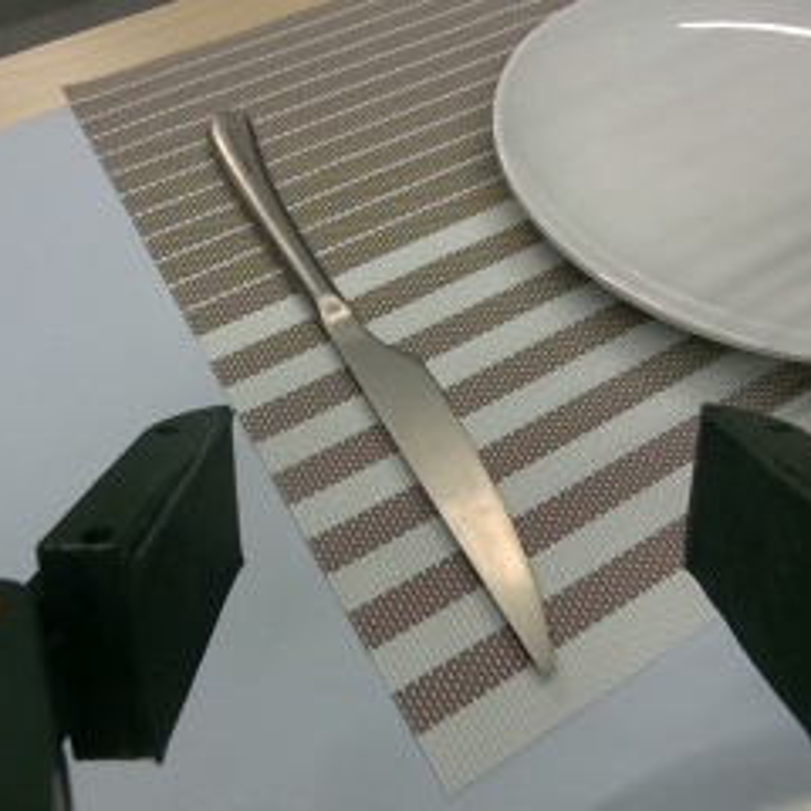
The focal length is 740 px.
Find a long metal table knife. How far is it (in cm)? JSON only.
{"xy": [397, 380], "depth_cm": 22.0}
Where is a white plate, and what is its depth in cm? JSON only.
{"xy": [789, 160], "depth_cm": 26.6}
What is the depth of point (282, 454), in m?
0.211
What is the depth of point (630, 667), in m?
0.180
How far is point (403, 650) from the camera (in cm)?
18.3
